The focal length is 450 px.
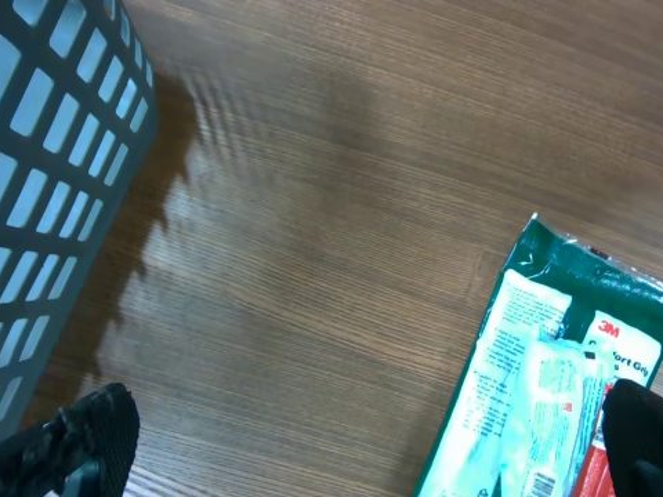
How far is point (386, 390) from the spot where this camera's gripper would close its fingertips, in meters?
0.23

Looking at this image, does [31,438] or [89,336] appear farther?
[89,336]

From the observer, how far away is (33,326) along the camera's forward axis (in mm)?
257

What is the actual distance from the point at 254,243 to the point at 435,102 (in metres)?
0.17

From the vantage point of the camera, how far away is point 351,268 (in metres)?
0.32

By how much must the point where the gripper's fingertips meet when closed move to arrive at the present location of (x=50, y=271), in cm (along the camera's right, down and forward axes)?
(-15.6, -2.2, 15.5)

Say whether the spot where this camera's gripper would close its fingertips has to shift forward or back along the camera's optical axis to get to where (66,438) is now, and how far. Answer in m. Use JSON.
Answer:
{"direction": "back", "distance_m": 0.019}

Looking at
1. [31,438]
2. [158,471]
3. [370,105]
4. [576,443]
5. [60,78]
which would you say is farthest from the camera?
[370,105]

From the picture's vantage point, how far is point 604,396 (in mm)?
272

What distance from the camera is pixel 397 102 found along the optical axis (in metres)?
0.34

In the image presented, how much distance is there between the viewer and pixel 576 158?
0.34 meters

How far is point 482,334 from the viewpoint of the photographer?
304 millimetres

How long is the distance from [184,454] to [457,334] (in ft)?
0.67

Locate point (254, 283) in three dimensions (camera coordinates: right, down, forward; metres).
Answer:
(-0.053, 0.025, 0.322)

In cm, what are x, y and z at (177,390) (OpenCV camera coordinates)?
(-10.3, 9.6, 31.2)

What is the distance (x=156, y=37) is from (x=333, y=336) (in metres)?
0.26

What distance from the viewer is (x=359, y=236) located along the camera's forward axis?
0.33 m

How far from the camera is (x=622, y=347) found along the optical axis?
0.30 meters

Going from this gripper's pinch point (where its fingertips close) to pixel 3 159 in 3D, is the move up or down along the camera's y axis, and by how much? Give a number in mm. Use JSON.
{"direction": "up", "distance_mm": 68}

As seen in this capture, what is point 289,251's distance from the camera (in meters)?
0.33

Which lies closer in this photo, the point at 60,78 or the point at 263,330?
the point at 60,78

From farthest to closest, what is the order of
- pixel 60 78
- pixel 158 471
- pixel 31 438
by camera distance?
pixel 158 471, pixel 60 78, pixel 31 438

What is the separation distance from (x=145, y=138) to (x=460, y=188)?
225 mm

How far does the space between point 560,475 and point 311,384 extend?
17.1cm

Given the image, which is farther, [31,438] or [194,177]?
[194,177]

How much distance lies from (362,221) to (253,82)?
0.437 feet

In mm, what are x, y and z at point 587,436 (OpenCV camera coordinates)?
(162, 119, 268)
